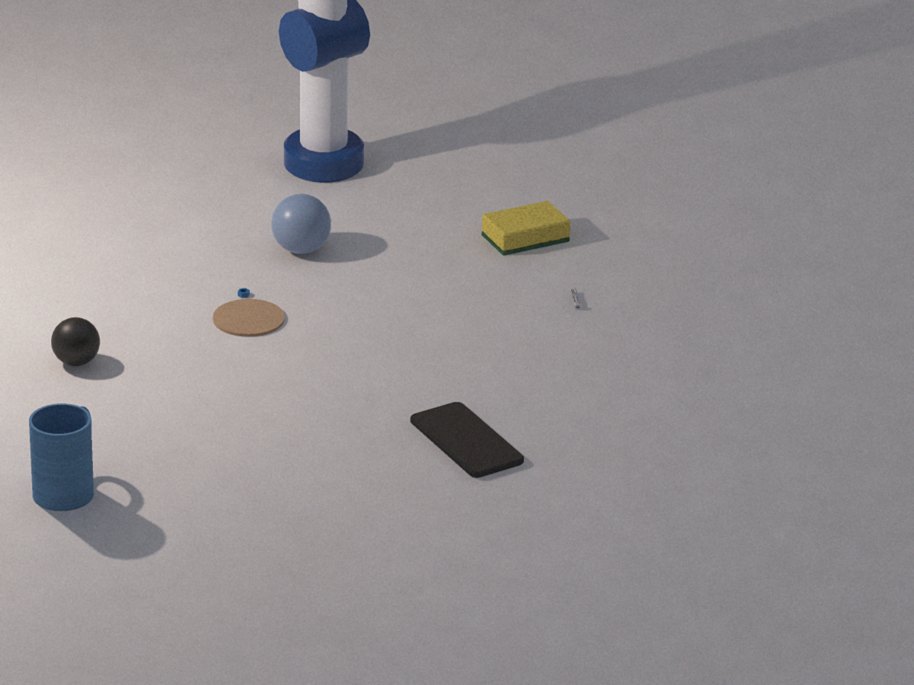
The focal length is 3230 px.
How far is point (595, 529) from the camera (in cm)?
347.4
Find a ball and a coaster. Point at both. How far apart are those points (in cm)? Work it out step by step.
Ball: at (301, 224), depth: about 395.1 cm
Coaster: at (248, 317), depth: about 384.8 cm
Difference in the image plane: about 12.9 cm
Depth difference = 395.1 - 384.8 = 10.3 cm
Distance = sqrt(difference in the image plane^2 + depth difference^2) = sqrt(12.9^2 + 10.3^2) = 16.5 cm
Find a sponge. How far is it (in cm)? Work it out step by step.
Pixel: (525, 227)
Edges: (483, 236), (567, 219)
Span in the image = sqrt((567 - 483)^2 + (236 - 219)^2) = 86 px
Actual span: about 10.7 cm
Depth = focal length * actual span / span in the image = 3230 * 10.7 / 86 = 401.9 cm
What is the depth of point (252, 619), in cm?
331.0
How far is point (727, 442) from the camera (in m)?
3.64
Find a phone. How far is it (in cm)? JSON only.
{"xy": [467, 439], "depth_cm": 361.1}
